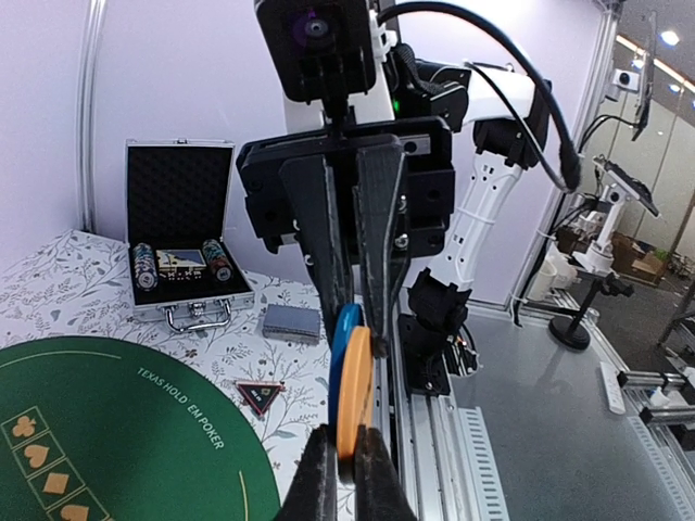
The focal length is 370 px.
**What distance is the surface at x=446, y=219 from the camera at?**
180 millimeters

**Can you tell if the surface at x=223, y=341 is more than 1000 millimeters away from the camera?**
No

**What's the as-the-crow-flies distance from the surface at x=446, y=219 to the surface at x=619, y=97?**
681 millimeters

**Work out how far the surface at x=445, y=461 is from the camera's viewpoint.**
400 millimeters

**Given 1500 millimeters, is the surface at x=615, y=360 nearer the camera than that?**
Yes

